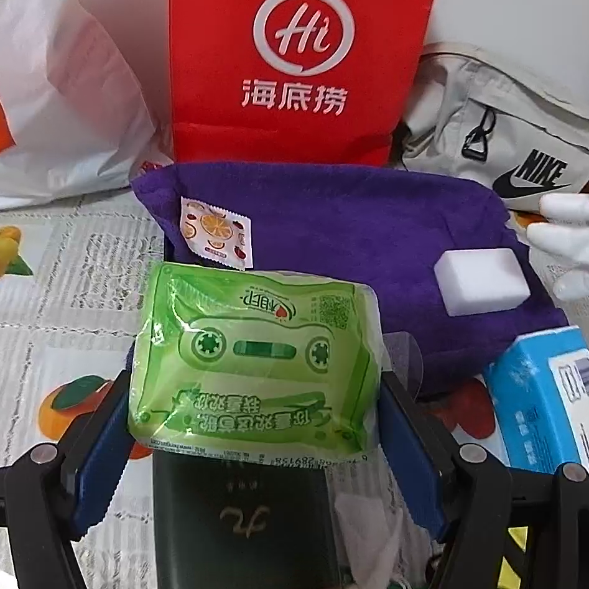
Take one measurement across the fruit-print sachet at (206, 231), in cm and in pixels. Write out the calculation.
True span: about 6.2 cm
Endpoints: (179, 223), (251, 246)
Span in pixels = sqrt((251 - 179)^2 + (246 - 223)^2) = 76 px
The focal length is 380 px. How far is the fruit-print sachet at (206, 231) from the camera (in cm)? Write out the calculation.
Depth = focal length * true span / span in pixels = 380 * 6.2 / 76 = 31.0 cm
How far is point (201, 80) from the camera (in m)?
0.306
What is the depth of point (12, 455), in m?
0.186
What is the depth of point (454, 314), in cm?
28.8
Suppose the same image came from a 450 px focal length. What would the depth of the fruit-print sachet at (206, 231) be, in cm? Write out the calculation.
Depth = focal length * true span / span in pixels = 450 * 6.2 / 76 = 36.7 cm
